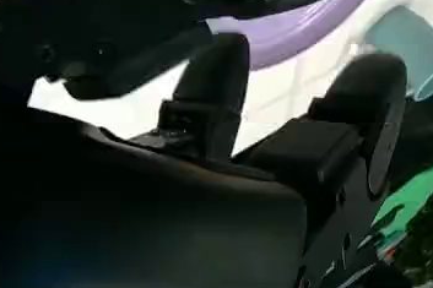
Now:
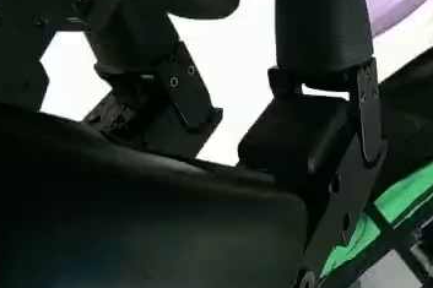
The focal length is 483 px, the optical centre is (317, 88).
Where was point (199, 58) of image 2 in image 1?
hidden
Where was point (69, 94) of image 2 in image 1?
out of view
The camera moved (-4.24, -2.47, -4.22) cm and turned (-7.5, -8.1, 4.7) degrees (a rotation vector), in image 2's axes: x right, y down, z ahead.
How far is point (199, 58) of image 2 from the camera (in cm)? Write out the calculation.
In image 1: hidden, so can't triangulate
Depth by eye ≈ 33.3 cm
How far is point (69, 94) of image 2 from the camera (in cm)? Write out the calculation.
In image 1: out of view, so can't triangulate
Depth by eye ≈ 27.4 cm
